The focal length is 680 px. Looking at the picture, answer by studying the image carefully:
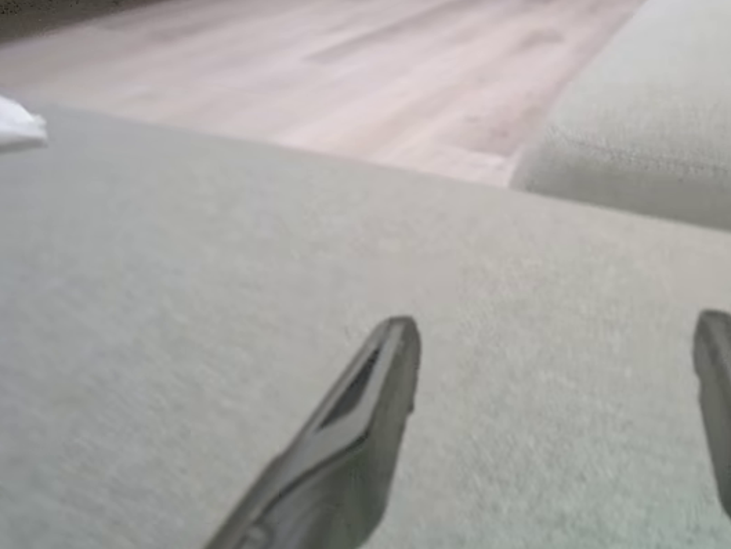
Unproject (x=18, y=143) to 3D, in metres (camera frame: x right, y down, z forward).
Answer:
(-0.175, -0.068, 0.406)

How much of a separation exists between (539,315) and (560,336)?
13 millimetres

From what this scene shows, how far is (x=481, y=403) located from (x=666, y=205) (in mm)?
304

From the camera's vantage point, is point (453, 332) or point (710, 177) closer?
point (453, 332)

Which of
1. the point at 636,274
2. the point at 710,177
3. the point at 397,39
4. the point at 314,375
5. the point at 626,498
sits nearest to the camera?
the point at 626,498

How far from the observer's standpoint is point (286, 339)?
0.220 m

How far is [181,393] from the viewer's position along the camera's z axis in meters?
0.205

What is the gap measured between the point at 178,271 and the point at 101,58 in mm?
1830

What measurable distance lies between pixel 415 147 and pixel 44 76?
98.7 centimetres

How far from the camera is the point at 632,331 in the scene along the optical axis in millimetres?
203

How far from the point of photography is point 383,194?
12.77 inches

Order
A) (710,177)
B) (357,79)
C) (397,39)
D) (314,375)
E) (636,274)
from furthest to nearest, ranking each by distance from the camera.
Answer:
(397,39), (357,79), (710,177), (636,274), (314,375)

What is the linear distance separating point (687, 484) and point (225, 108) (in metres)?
1.499

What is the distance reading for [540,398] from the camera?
18.1 centimetres

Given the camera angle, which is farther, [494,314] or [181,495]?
[494,314]

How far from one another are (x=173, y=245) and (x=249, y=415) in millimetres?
110

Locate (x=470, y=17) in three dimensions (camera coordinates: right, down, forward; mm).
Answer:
(321, -801, 2113)

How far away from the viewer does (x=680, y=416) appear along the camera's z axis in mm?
168

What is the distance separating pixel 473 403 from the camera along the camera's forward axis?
0.605 feet

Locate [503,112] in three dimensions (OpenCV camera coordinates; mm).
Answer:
(287, -343, 1423)

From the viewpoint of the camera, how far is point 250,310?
9.34 inches

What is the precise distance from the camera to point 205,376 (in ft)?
0.690

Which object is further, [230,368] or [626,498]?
[230,368]
